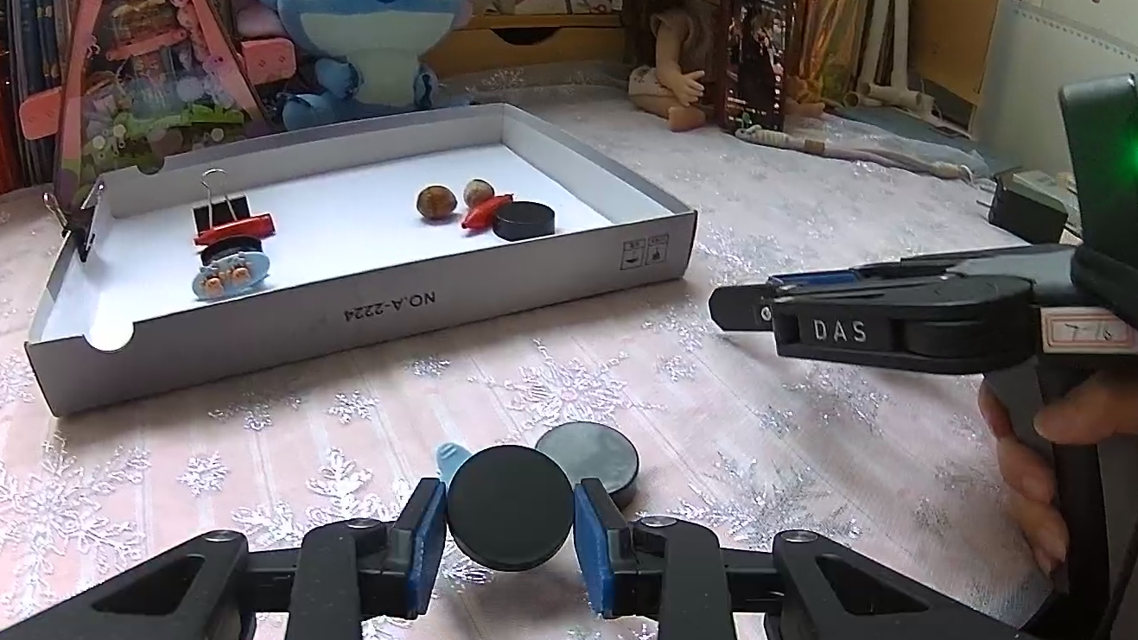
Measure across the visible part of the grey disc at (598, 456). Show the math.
True size ≈ 3.2 cm
Edges: (540, 437), (637, 470)
Apparent size = √((637 − 540)² + (470 − 437)²) = 102 px
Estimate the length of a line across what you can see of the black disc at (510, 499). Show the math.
True size ≈ 3.0 cm
Edges: (510, 445), (510, 571)
Apparent size = 571 − 445 = 126 px
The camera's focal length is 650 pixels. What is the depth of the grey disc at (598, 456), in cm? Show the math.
Depth = focal length × true size ÷ apparent size = 650 × 3.2 ÷ 102 = 20.4 cm
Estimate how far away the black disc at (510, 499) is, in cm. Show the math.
Depth = focal length × true size ÷ apparent size = 650 × 3.0 ÷ 126 = 15.5 cm
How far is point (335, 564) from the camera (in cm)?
8.7
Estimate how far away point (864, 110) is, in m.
0.679
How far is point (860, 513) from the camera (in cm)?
18.9
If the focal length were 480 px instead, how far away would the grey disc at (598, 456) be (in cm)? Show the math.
Depth = focal length × true size ÷ apparent size = 480 × 3.2 ÷ 102 = 15.1 cm
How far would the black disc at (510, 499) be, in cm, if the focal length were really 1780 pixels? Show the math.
Depth = focal length × true size ÷ apparent size = 1780 × 3.0 ÷ 126 = 42.4 cm
